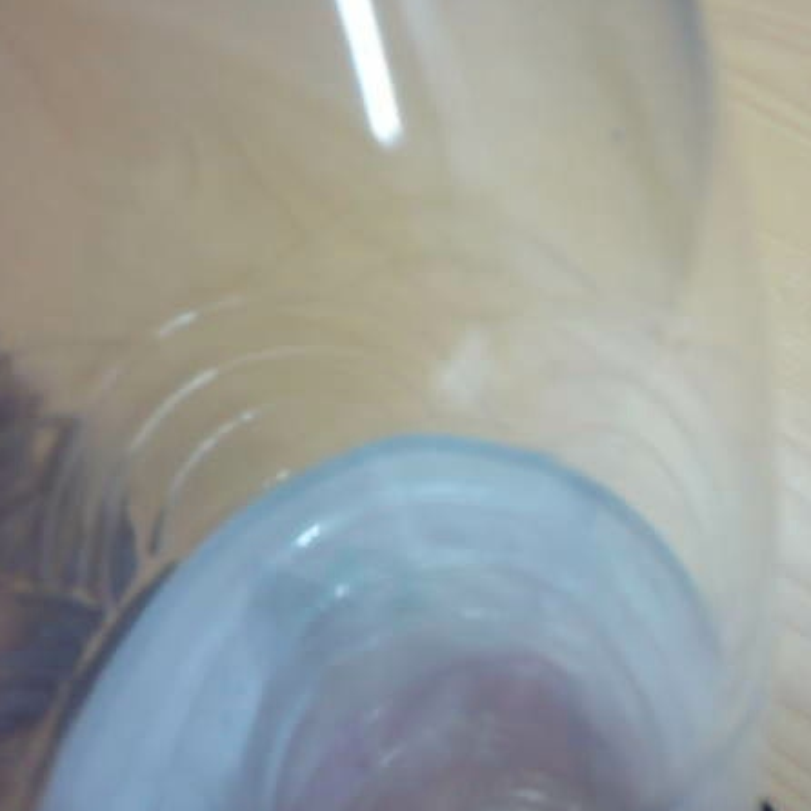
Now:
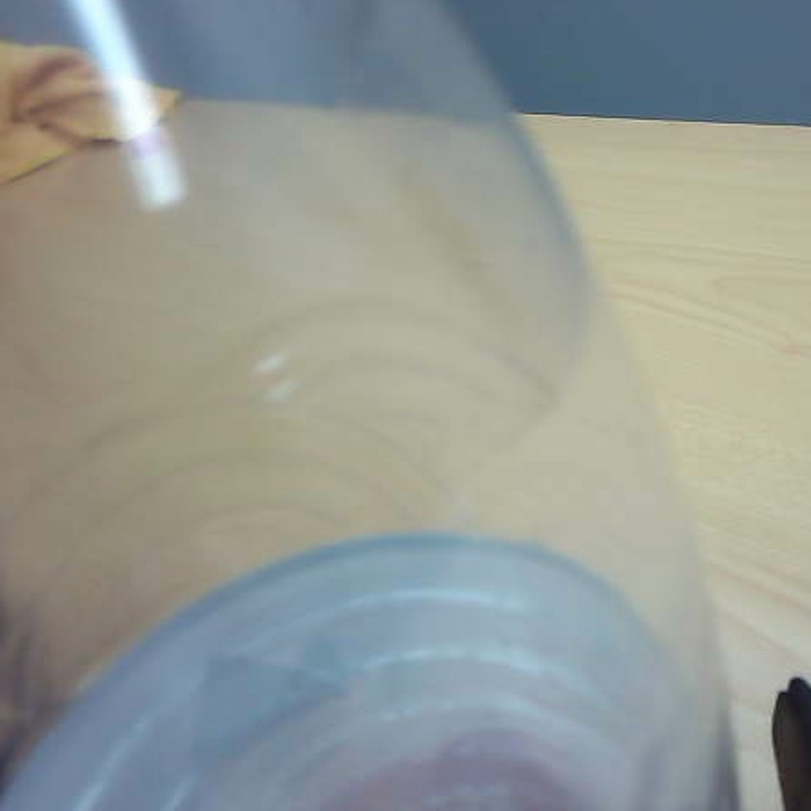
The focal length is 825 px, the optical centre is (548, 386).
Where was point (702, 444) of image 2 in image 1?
[784, 290]
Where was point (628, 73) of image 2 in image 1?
out of view
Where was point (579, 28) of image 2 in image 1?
out of view
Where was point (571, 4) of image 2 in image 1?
out of view
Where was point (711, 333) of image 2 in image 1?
[807, 151]
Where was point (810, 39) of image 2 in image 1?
out of view
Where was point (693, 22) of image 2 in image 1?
out of view
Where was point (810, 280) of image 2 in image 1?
out of view
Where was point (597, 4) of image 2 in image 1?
out of view
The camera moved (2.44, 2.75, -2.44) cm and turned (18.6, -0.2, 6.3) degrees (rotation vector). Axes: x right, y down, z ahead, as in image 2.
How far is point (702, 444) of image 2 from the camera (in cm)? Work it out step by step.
Same point in image 1: (784, 290)
Lens distortion: small
Corrected for the turn = (784, 290) rotated by (-18.6, 0.2, -6.3) degrees = (792, 534)
Disparity in x = 792 - 702 = 90 px
Pixels from centre = 792 - 548 = 244 px
Depth = (focal length * move right - pixels from centre * move ahead) / disparity = (825 * 2.44 - 244 * (-2.44)) / 90 = (2013 - (-595.36)) / 90 = 2608.36 / 90 = 29.0 cm
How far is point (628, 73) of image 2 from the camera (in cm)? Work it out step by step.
Same point in image 1: out of view, so can't triangulate
Depth ~ 186.8 cm
